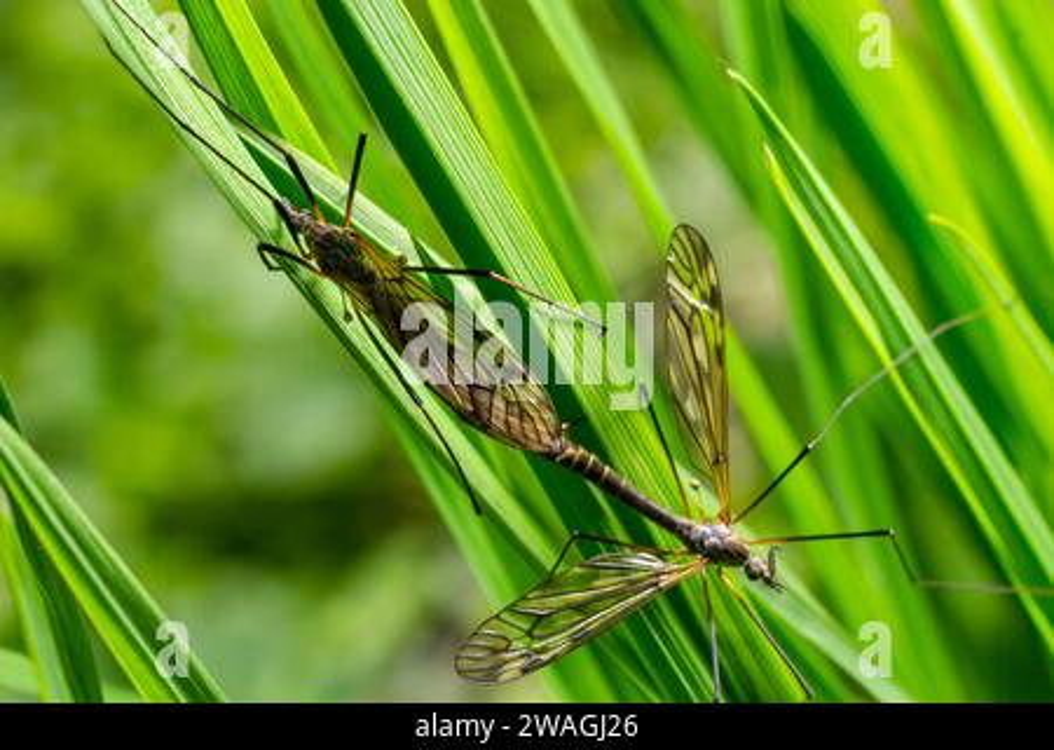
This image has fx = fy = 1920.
the crane fly at x=699, y=535 width (real):
32mm
the crane fly at x=699, y=535 z distance from camera:
107mm
